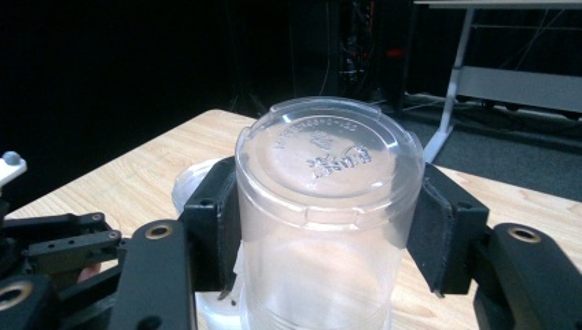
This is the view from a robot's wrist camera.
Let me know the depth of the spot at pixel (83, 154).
The camera is 3.3 ft from the spot at pixel (83, 154).

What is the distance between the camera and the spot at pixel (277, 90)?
Around 5.7 ft.

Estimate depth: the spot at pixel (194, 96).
Close to 4.4 ft.

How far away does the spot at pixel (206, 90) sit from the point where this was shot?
Estimated at 4.6 ft.

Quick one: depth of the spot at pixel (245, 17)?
Approximately 4.9 ft.

